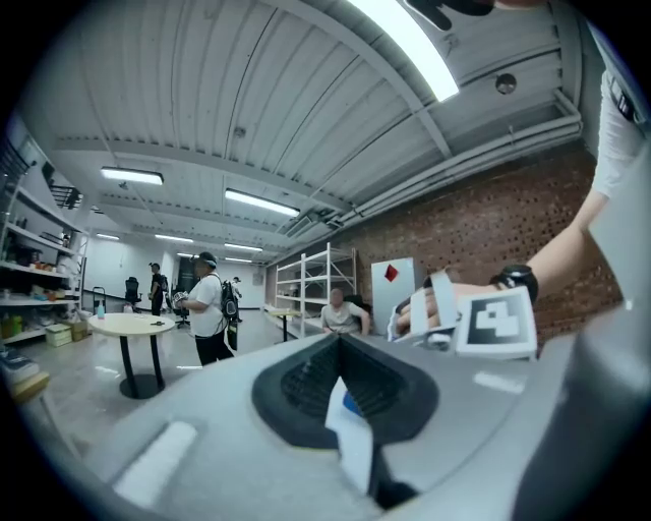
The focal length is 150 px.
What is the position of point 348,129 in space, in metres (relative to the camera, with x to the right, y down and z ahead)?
(0.185, -1.294, 1.306)

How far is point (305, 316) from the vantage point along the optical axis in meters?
2.951

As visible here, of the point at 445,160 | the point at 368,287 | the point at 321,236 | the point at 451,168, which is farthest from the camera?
the point at 321,236

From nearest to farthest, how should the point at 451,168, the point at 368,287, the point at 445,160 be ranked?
1. the point at 451,168
2. the point at 445,160
3. the point at 368,287

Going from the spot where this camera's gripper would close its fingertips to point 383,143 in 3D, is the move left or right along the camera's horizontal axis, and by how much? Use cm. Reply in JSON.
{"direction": "right", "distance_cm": 59.2}

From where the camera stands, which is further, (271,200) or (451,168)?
(271,200)

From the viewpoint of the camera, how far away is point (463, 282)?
1.341 m

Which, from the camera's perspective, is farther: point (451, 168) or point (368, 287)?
point (368, 287)

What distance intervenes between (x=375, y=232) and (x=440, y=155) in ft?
4.741

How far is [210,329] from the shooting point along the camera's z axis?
118.4cm

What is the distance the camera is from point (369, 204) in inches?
82.23

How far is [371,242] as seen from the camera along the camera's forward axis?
246.7cm

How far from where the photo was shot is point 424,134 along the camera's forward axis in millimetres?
1233

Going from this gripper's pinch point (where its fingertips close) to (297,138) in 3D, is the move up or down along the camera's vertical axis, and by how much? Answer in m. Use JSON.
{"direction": "up", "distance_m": 1.328}

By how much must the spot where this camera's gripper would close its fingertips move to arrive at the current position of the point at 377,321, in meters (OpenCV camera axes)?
(0.496, 0.636, 1.407)

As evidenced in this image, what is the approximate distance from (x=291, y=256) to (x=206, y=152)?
371.7 cm

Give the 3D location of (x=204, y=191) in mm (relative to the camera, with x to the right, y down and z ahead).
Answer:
(-2173, -1117, 2116)

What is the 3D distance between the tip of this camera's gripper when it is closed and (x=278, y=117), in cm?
180.3

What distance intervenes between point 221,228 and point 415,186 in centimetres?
443.5

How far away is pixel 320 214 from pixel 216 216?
2.317 m

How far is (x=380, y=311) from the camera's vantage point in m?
1.511

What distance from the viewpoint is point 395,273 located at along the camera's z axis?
1.451m

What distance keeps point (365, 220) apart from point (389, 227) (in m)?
0.525

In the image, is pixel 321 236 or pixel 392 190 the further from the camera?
pixel 321 236

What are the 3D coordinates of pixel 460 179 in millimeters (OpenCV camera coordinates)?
(1575, -929, 1415)

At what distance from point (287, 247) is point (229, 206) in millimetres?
2478

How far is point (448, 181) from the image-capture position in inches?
58.92
